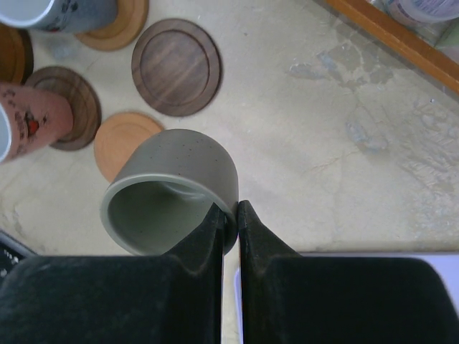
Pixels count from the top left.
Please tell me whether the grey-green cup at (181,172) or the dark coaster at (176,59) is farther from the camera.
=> The dark coaster
